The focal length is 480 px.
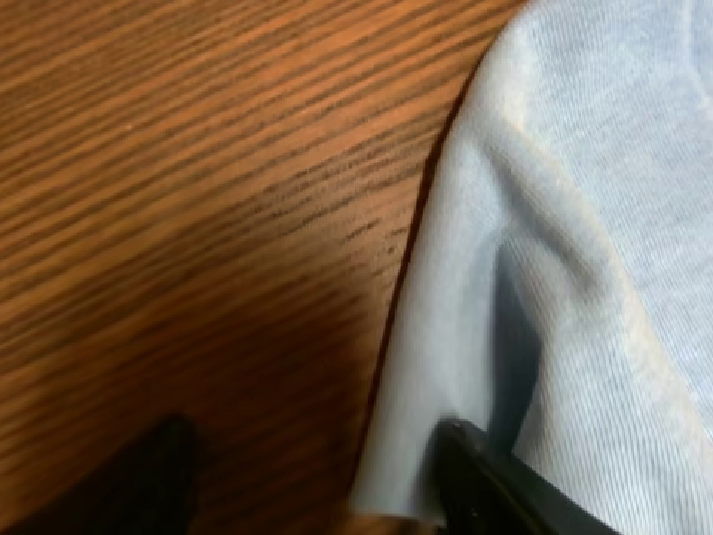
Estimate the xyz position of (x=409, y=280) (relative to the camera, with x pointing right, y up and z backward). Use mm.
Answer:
(11, -3, -104)

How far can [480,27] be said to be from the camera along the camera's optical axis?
113mm

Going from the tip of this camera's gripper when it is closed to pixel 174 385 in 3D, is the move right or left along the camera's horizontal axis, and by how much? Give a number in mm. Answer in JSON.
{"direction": "left", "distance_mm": 31}

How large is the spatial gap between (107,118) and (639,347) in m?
0.121

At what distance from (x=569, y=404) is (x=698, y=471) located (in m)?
0.034

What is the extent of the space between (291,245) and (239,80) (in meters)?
0.039

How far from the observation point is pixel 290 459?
101mm

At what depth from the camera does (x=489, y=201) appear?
0.341 feet

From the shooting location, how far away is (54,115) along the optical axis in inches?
3.94

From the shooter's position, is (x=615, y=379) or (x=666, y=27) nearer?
(x=615, y=379)

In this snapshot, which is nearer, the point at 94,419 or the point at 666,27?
the point at 94,419

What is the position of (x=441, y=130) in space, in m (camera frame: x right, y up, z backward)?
(0.019, 0.031, -0.110)

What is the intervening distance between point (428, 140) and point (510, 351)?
49 mm

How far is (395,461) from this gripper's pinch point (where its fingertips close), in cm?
1.7

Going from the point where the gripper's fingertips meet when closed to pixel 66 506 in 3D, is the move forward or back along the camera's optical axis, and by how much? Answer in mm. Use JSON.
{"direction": "back", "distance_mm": 38}

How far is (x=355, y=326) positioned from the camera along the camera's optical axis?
10.4 centimetres

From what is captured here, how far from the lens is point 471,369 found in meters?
0.102

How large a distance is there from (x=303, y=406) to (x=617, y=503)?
0.064 meters

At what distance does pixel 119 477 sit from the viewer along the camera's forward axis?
2.52 inches

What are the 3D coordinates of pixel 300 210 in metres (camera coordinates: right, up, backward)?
(-0.012, 0.012, -0.105)

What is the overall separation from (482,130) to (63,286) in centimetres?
9.5

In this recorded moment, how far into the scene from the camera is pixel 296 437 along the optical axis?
0.332ft

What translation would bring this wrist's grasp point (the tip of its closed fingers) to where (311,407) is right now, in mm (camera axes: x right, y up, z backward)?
(-2, 4, -7)

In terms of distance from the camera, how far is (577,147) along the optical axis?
113mm
